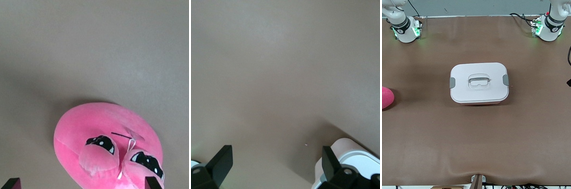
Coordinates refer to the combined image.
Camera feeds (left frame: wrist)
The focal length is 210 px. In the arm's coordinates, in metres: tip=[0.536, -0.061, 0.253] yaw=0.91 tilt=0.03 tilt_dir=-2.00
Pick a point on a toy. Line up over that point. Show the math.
Toy: at (104, 150)
Going straight down, the gripper lands at: (89, 147)
Offset right in the picture ≈ 0.017 m
Offset up in the picture ≈ -0.003 m
Picture right, in the arm's axes = (cos(yaw), sin(yaw)) = (cos(0.91), sin(0.91)) = (0.614, 0.790)
Picture up, in the arm's axes = (-sin(yaw), cos(yaw)) = (-0.790, 0.614)
Move = offset right × picture right + offset up × picture up = 0.017 × (0.614, 0.790) + (-0.003) × (-0.790, 0.614) = (0.013, 0.012) m
New position = tip + move = (0.536, -0.061) + (0.013, 0.012) = (0.549, -0.049) m
Distance to move = √(0.013² + 0.012²) = 0.018 m
Lined up already (within 0.02 m)? 0.018 < 0.02, so yes
